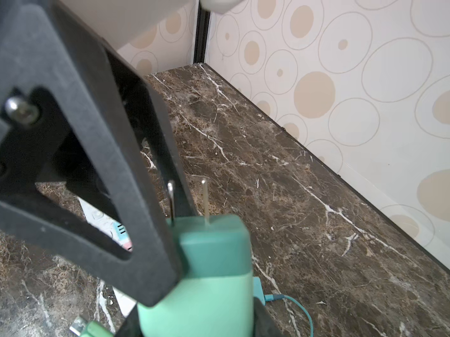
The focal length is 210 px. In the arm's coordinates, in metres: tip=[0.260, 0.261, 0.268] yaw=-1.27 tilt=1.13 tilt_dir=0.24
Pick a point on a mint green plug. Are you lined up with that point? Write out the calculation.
Mint green plug: at (197, 328)
Going straight down, the gripper lands at: (199, 310)
Offset right in the image ≈ -0.004 m
Offset up in the image ≈ -0.008 m
Image right, in the arm's axes = (cos(yaw), sin(yaw)) = (cos(-1.27), sin(-1.27)) = (0.296, -0.955)
Image up, in the arm's axes = (-sin(yaw), cos(yaw)) = (0.955, 0.296)
Move = offset right × image right + offset up × image up = -0.004 × (0.296, -0.955) + (-0.008) × (0.955, 0.296) = (-0.009, 0.001) m
Target = tip + move = (0.260, 0.261) + (-0.009, 0.001) = (0.251, 0.262) m
Length of the move = √((-0.009)² + 0.001²) = 0.009 m
Lined up (within 0.02 m)? 0.009 < 0.02, so yes
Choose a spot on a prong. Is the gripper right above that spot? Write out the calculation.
Prong: at (172, 183)
Going straight down, the gripper lands at: (199, 310)
Offset right in the image ≈ -0.016 m
Offset up in the image ≈ 0.045 m
Image right, in the arm's axes = (cos(yaw), sin(yaw)) = (cos(-1.27), sin(-1.27)) = (0.296, -0.955)
Image up, in the arm's axes = (-sin(yaw), cos(yaw)) = (0.955, 0.296)
Move = offset right × image right + offset up × image up = -0.016 × (0.296, -0.955) + 0.045 × (0.955, 0.296) = (0.038, 0.029) m
Target = tip + move = (0.260, 0.261) + (0.038, 0.029) = (0.298, 0.290) m
Length of the move = √(0.038² + 0.029²) = 0.048 m
Lined up (within 0.02 m)? 0.048 ≥ 0.02, so no
